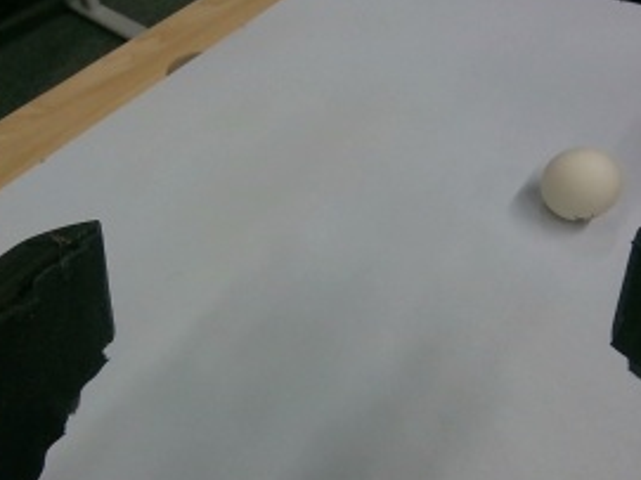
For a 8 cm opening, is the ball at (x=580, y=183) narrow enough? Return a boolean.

True

